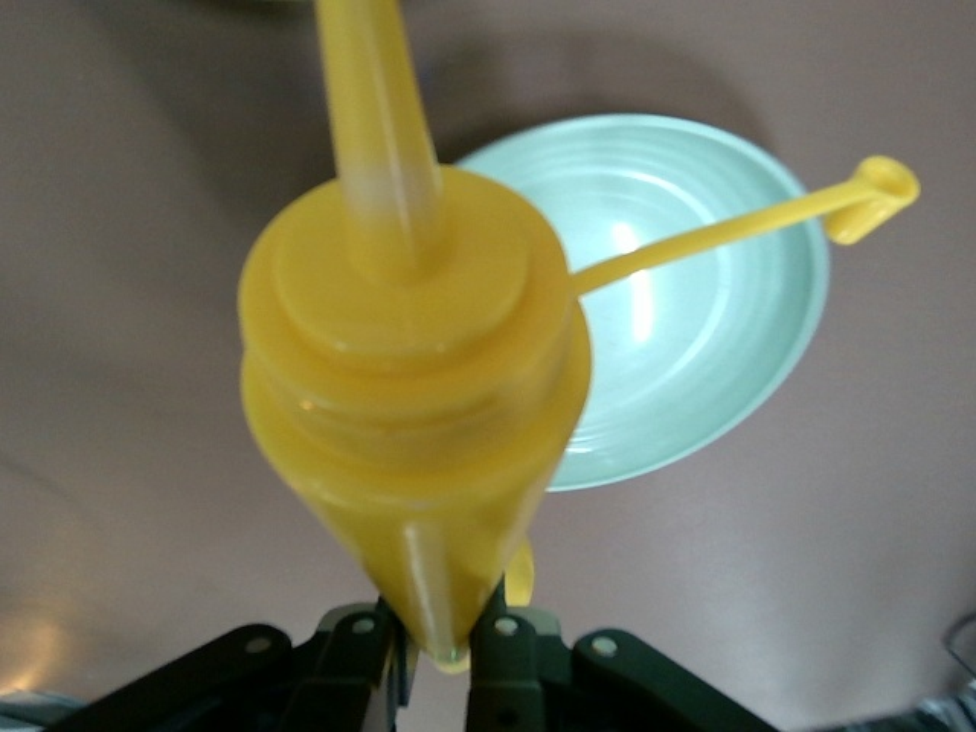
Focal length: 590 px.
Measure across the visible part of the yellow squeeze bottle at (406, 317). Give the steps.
Actual size ≈ 4.6 cm
Endpoints: (250, 425), (545, 222)
Size in the image = √((545 − 250)² + (425 − 222)²) = 358 px
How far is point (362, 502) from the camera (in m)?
0.071
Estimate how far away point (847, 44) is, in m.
0.202
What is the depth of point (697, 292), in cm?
26.3
